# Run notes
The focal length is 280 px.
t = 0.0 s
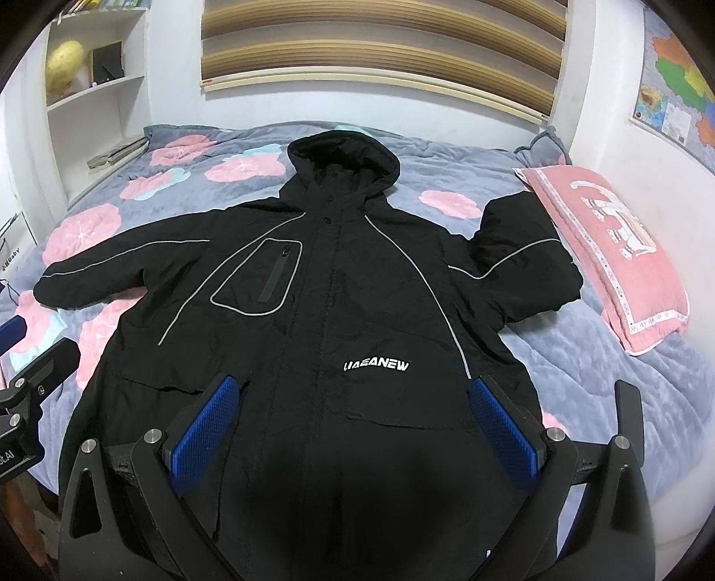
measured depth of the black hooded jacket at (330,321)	332 millimetres.
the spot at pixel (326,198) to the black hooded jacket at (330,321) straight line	298 millimetres.
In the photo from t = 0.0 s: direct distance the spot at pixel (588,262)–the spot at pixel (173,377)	806 millimetres.
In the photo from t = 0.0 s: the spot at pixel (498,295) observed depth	344 millimetres.
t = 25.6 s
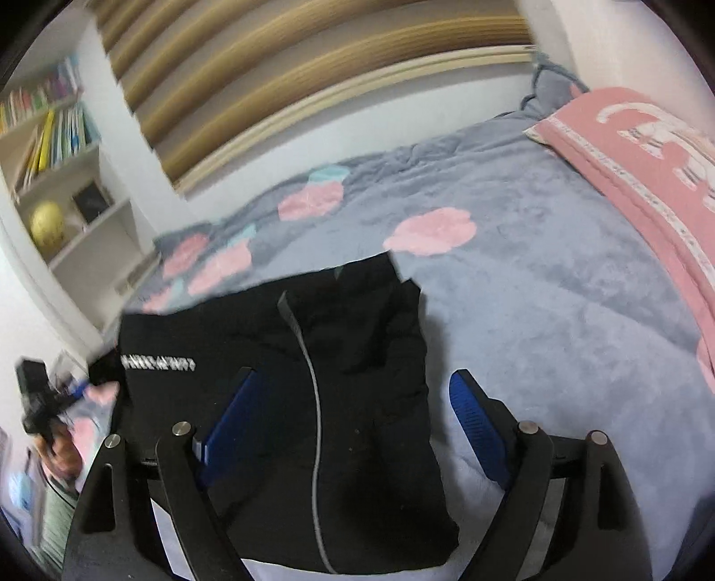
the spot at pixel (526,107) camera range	544 millimetres.
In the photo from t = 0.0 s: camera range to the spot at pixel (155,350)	264 millimetres.
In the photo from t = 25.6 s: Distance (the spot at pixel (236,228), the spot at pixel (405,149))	601 millimetres.
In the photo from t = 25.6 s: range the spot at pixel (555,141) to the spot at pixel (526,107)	275 millimetres.
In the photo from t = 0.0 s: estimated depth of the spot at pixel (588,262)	479 millimetres.
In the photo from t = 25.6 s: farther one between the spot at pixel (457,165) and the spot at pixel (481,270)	The spot at pixel (457,165).
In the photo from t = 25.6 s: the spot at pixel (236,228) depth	857 millimetres.
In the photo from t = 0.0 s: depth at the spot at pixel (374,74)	721 millimetres.
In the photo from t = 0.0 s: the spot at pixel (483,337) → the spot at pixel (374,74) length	919 millimetres.
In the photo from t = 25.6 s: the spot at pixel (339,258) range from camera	479 millimetres.
